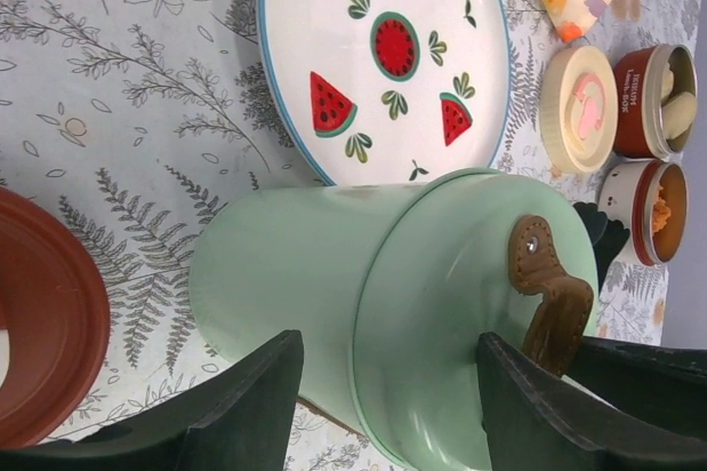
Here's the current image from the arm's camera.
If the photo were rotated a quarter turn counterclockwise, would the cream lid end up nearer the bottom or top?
Top

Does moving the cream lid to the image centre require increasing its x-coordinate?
No

